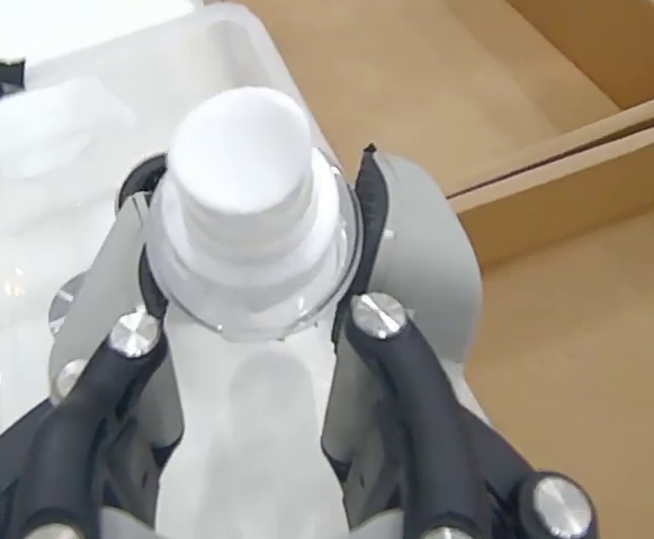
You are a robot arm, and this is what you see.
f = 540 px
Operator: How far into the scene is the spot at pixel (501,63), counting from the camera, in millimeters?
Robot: Roughly 357 millimeters.
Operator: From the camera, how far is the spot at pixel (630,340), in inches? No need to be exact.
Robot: It's 11 inches away.
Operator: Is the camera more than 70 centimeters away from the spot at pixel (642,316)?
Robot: no
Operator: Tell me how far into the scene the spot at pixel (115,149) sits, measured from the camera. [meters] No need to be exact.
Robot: Roughly 0.30 meters from the viewpoint.
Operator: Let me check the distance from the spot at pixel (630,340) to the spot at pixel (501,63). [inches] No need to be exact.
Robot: It's about 8 inches.
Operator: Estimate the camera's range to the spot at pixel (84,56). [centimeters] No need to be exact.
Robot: Roughly 24 centimeters.
